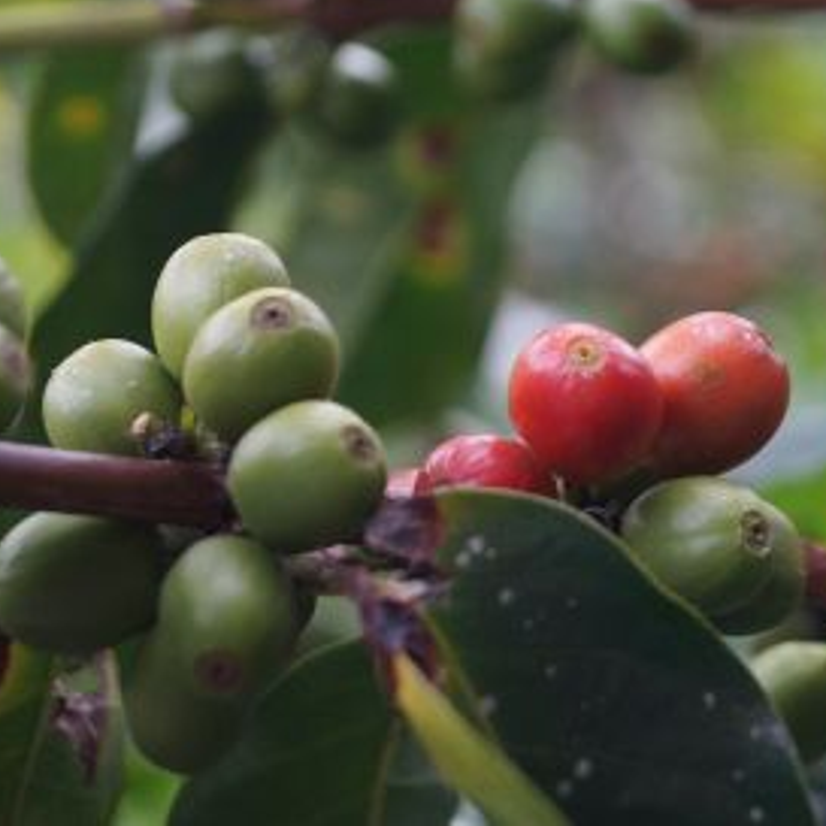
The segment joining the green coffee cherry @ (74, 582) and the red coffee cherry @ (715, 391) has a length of 2.2 inches.
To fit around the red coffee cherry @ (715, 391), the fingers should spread 0.6 inches.
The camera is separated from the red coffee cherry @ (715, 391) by 10.2 inches.
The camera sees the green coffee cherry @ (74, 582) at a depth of 9.4 inches.
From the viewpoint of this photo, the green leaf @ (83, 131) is 16.7 inches away.
